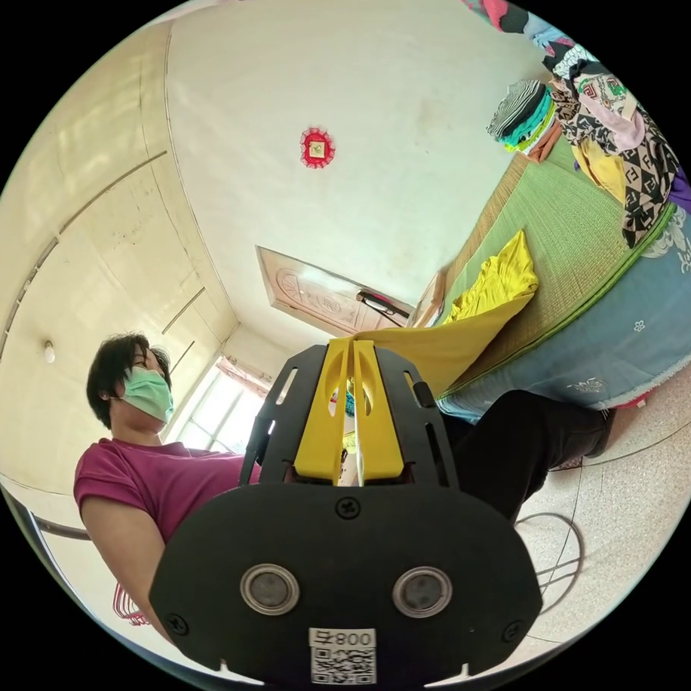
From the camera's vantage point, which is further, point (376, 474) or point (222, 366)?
point (222, 366)

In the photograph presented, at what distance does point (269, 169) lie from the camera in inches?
44.62

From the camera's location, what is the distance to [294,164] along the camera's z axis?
1060 millimetres

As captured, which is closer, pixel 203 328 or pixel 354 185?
pixel 354 185

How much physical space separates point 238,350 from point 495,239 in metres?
3.709

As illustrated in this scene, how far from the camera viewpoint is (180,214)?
5.362ft

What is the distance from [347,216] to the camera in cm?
126.7

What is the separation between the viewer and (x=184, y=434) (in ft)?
9.641

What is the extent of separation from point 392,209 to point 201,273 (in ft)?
8.239

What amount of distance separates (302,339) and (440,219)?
2.442 m

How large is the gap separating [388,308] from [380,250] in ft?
1.651

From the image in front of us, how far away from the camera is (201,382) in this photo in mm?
3151

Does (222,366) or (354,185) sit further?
(222,366)

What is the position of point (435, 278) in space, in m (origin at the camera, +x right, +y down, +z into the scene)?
(0.574, -0.425, 1.237)

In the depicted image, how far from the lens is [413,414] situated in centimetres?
7.5

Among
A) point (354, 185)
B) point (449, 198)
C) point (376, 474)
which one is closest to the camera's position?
point (376, 474)

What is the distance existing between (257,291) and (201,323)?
3.587 feet

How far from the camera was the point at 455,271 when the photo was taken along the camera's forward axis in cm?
108.1

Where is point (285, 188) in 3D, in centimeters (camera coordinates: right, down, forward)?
(-42.7, -112.2, 123.0)

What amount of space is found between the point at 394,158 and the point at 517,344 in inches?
43.51

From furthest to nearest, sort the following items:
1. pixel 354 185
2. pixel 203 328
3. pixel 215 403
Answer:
1. pixel 215 403
2. pixel 203 328
3. pixel 354 185

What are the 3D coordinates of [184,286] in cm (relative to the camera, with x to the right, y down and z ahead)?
(-203.4, -74.9, 214.9)

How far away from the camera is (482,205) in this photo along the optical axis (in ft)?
2.707
